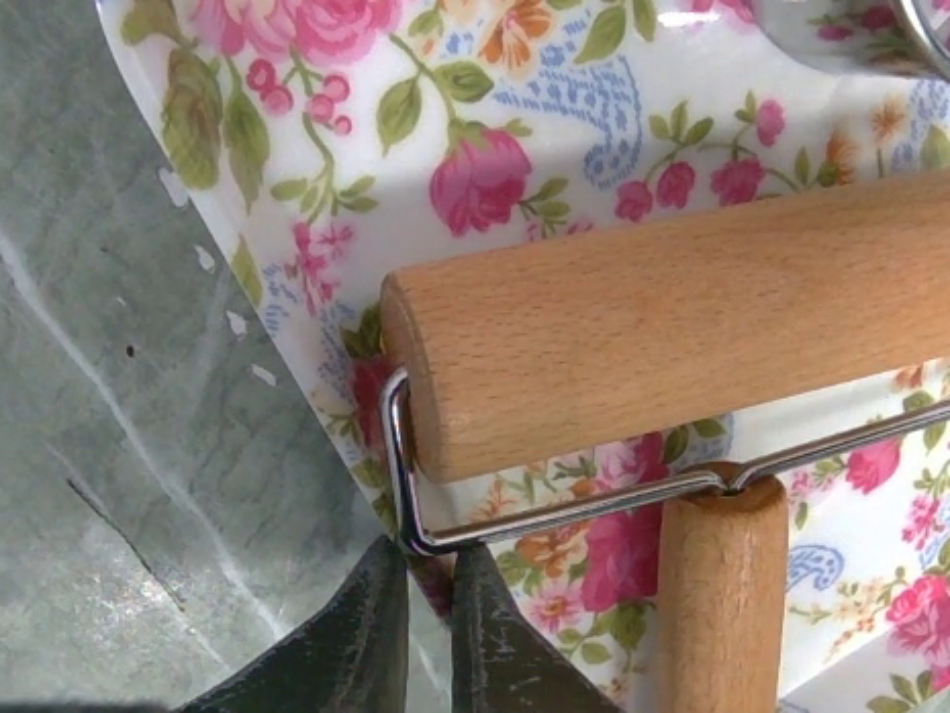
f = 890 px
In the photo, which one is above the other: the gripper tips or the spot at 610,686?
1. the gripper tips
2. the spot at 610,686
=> 1.
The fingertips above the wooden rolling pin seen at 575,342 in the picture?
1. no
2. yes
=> 1.
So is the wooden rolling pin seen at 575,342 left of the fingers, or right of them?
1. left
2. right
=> 2.
